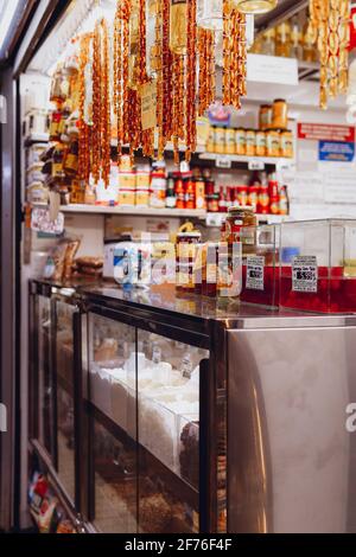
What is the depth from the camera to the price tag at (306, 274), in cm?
157.2
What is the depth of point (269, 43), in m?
4.955
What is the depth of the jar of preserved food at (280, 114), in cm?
453.9
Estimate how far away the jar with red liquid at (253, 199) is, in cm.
441.8
